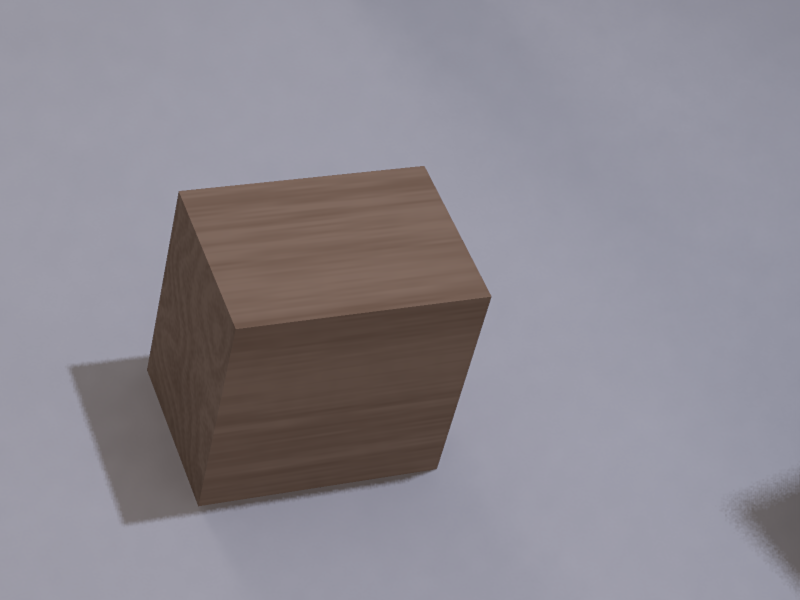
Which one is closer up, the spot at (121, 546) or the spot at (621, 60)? The spot at (121, 546) is nearer.
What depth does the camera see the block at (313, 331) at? 21.7 in, roughly.
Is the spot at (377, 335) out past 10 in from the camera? yes
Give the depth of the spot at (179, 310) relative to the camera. About 22.9 in.
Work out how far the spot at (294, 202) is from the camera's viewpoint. Approximately 22.7 in.
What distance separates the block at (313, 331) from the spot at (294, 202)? Around 1.6 in, point to point.
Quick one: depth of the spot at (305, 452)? The camera is 23.0 in from the spot at (305, 452).
